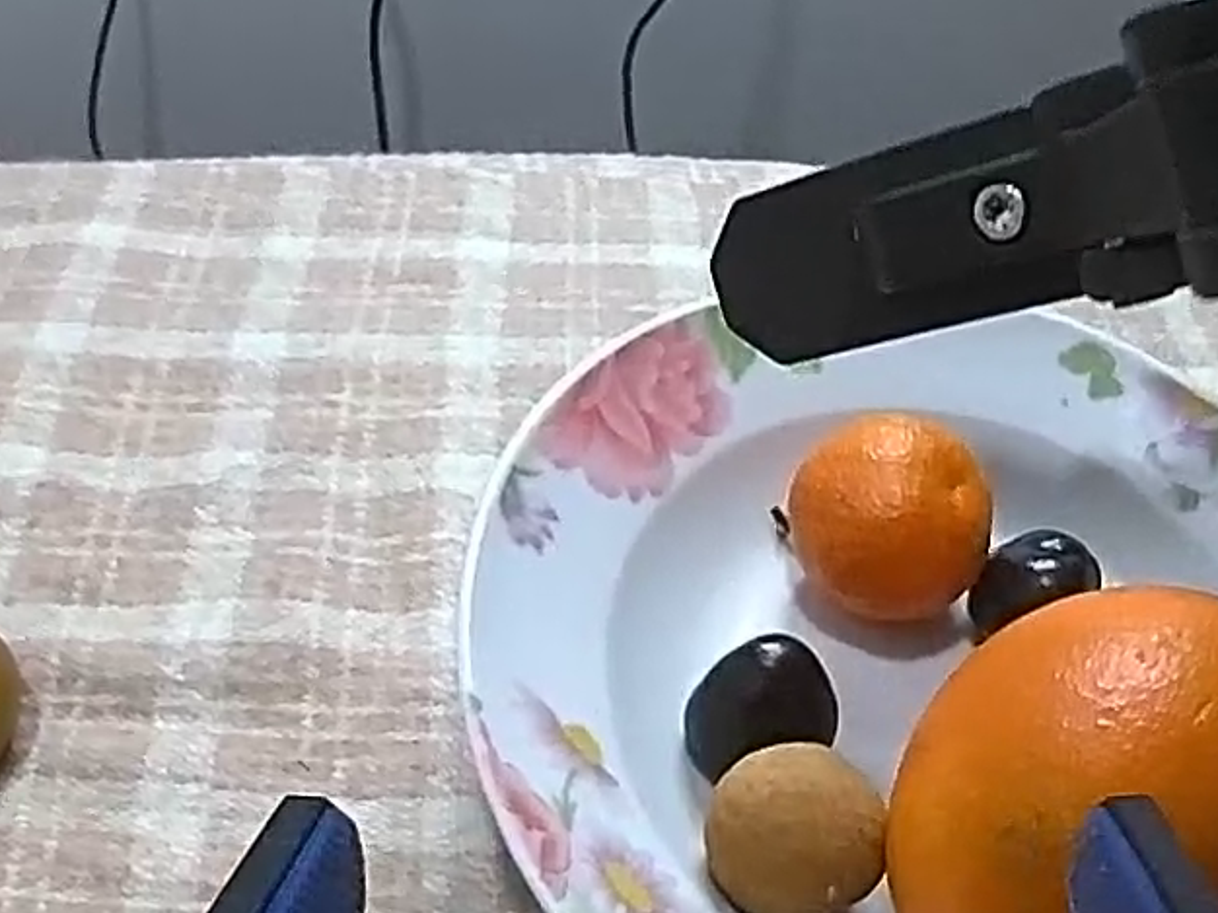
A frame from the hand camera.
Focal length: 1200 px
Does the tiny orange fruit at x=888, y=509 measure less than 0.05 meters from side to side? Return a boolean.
true
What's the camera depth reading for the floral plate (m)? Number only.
0.209
